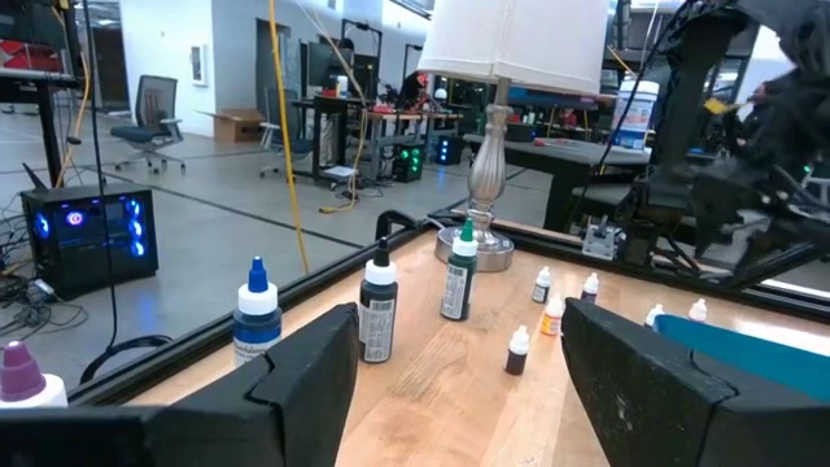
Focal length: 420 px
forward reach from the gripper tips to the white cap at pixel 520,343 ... 24.8 centimeters
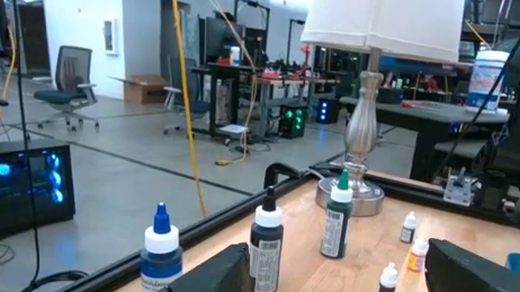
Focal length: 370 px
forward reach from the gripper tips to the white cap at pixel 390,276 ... 24.8 centimeters
